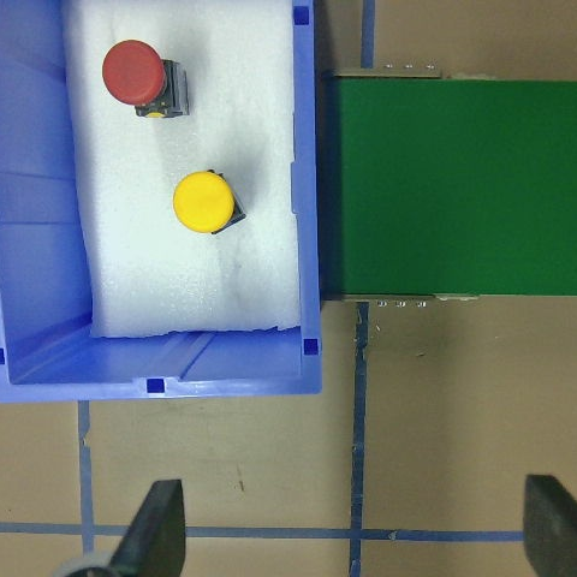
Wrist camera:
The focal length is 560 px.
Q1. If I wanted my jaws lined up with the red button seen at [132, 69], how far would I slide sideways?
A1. Close to 4.7 inches to the left.

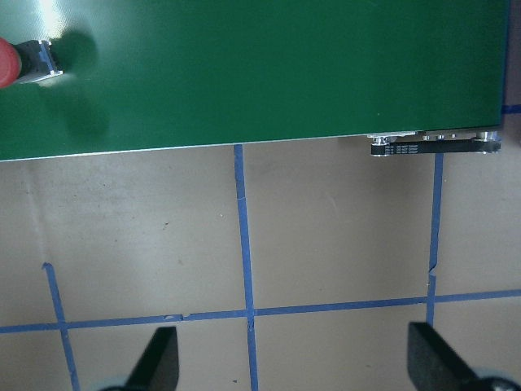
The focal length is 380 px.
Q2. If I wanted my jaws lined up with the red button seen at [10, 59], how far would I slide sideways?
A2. Close to 8.1 inches to the left.

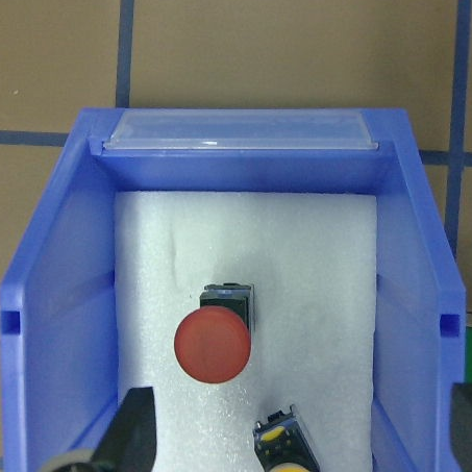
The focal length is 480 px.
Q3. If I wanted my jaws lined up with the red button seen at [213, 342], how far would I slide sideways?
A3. Close to 1.4 inches to the left.

